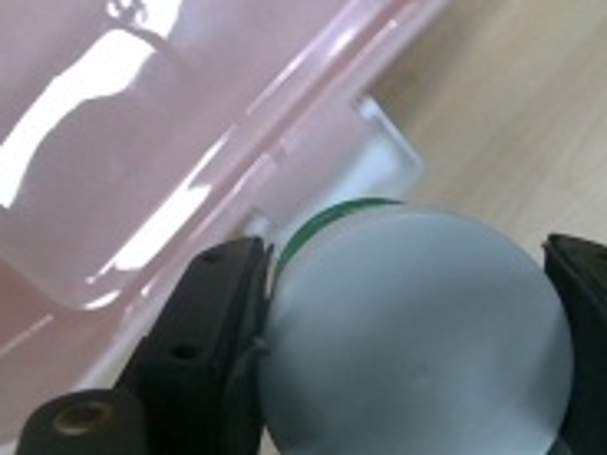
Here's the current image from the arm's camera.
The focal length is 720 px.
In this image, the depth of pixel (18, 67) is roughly 0.28 m.
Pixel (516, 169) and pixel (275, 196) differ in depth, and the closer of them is pixel (275, 196).
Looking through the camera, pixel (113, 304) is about 0.29 m away.
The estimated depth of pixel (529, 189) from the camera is 0.30 m.
